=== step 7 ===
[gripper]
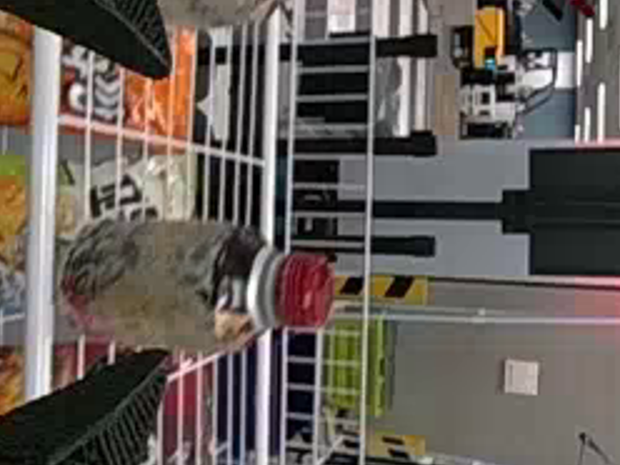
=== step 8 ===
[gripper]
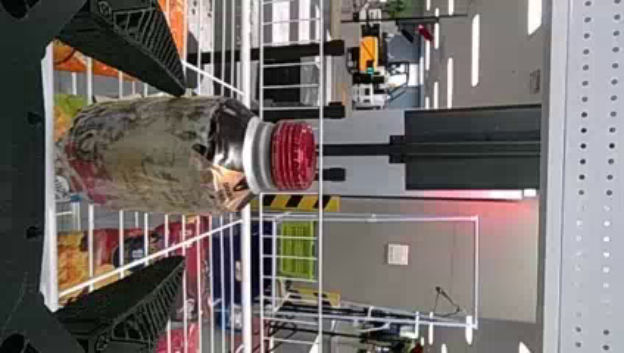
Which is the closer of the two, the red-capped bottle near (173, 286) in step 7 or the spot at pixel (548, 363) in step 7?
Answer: Closer: the red-capped bottle near (173, 286) in step 7
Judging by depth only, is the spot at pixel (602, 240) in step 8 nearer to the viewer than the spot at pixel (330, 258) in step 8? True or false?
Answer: true
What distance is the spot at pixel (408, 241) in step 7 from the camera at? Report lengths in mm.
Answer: 1615 mm, roughly.
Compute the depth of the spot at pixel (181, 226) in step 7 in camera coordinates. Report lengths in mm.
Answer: The depth is 281 mm.
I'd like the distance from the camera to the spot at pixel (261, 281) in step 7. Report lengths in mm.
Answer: The spot at pixel (261, 281) in step 7 sits about 261 mm away.
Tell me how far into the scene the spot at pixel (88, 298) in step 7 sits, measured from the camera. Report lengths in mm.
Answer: Depth: 275 mm.
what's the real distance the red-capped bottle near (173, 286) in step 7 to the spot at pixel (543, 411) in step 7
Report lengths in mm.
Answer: It's about 1975 mm.
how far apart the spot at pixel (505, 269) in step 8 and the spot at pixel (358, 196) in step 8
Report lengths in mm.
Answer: About 938 mm.
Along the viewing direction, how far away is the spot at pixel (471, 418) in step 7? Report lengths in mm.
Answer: Around 1998 mm.
